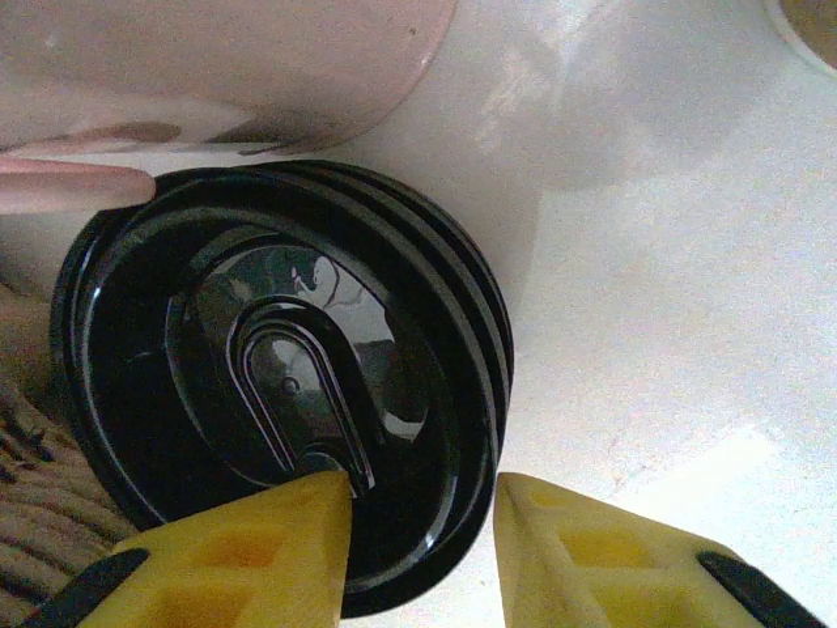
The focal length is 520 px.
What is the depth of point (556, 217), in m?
0.122
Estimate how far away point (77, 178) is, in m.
0.061
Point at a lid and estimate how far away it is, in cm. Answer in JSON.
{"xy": [266, 326], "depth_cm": 11.0}
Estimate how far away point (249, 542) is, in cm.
7.2
